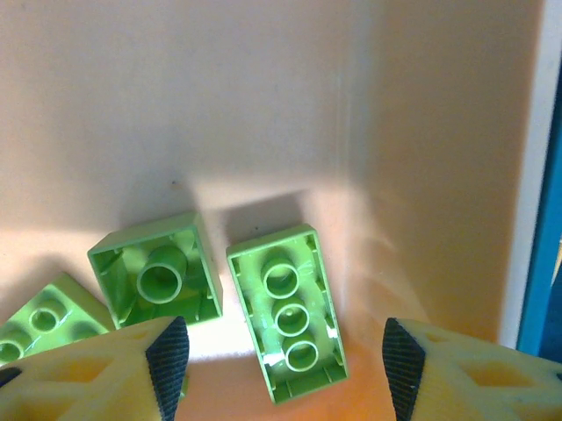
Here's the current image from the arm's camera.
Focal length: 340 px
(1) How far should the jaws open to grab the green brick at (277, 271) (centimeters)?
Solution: Roughly 3.1 cm.
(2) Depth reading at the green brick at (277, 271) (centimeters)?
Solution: Roughly 12.2 cm.
